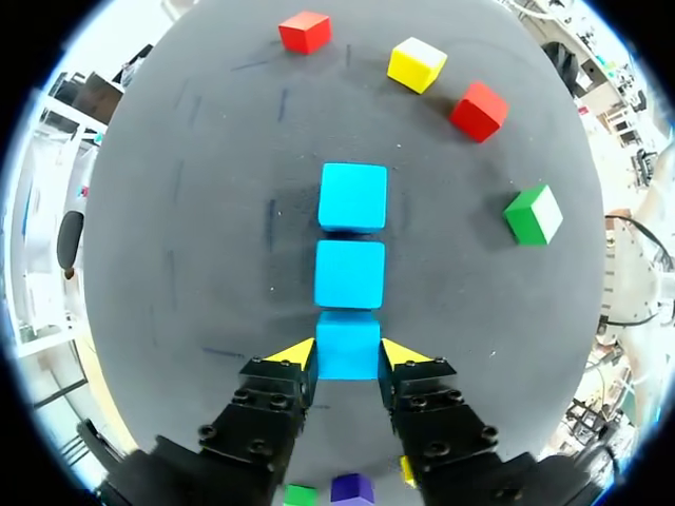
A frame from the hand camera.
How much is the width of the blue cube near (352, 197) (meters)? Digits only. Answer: 0.030
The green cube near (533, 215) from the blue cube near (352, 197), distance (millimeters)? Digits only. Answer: 114
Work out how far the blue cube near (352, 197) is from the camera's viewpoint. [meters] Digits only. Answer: 0.097
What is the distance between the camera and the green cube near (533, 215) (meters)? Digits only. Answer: 0.101
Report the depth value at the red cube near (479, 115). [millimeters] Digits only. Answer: 103
